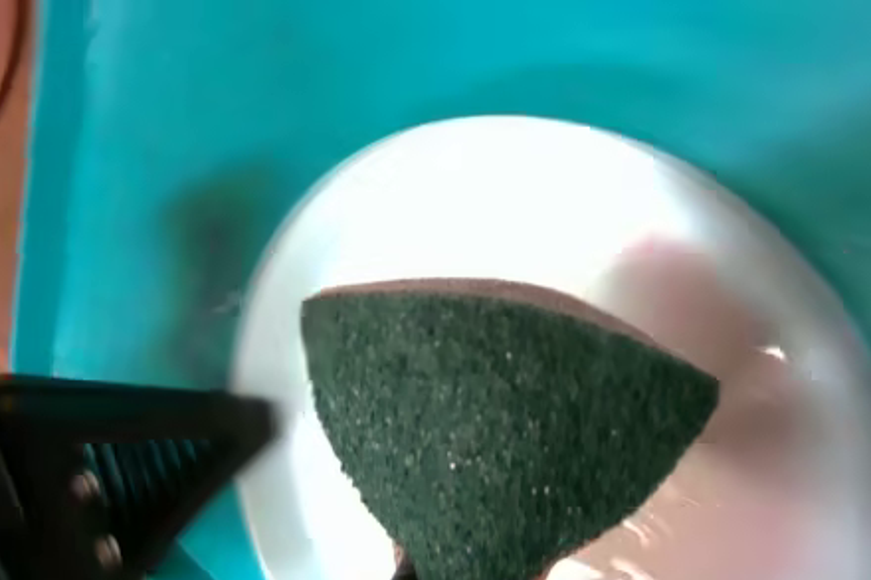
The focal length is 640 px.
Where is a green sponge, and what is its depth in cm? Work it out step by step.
Pixel: (513, 416)
Endpoints: (386, 283), (600, 533)
Apparent span = √((600 - 386)² + (533 - 283)²) = 329 px
True span ≈ 4.5 cm
Depth = focal length · true span / apparent span = 640 · 4.5 / 329 = 8.8 cm
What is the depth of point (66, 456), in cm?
16.3
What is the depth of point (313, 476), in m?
0.220
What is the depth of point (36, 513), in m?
0.158
